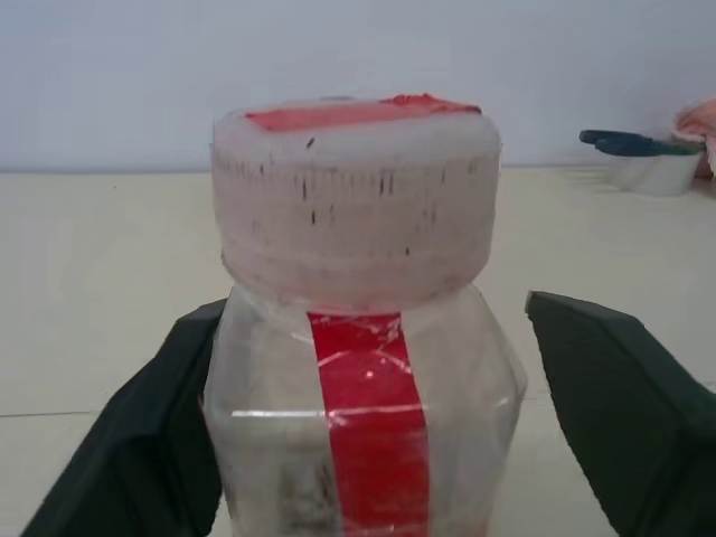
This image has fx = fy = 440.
* **pixel (195, 366) depth value (centimetres):** 7
* **pixel (655, 388) camera distance (centimetres):** 6
* **farther of pixel (665, 180) and pixel (593, 346):** pixel (665, 180)
